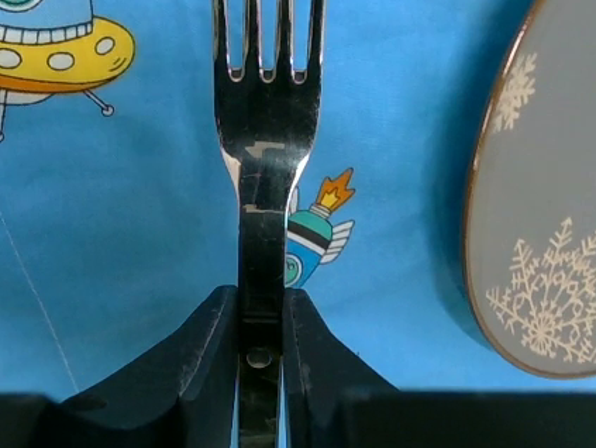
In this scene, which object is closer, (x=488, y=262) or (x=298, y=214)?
(x=298, y=214)

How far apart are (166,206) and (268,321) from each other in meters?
0.045

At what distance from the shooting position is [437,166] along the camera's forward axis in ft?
0.616

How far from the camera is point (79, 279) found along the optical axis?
152mm

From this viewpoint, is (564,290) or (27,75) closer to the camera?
(27,75)

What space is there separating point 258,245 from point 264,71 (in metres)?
0.039

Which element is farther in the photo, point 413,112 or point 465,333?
point 465,333

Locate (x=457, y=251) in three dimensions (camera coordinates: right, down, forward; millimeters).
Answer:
(60, 10, 208)

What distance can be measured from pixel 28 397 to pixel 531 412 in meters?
0.032

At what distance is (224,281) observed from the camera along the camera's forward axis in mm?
172

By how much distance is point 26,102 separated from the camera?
128 mm

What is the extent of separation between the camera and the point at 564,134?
7.64 inches

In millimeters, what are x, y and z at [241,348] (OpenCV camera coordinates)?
(-14, 31, 137)

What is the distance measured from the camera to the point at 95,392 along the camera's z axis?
78mm

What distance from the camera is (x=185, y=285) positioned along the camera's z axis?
16.7 cm

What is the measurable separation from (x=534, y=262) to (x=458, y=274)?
30 millimetres

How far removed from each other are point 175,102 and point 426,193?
0.092m

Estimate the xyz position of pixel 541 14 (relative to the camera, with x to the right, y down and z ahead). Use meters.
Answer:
(0.067, -0.058, 0.154)

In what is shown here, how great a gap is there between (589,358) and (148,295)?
19.9 centimetres

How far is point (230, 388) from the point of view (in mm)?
125

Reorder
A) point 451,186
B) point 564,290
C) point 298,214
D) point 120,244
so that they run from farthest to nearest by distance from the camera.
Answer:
point 564,290 → point 451,186 → point 298,214 → point 120,244

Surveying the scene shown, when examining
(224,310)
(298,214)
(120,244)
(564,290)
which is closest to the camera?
(224,310)

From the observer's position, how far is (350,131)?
0.551ft
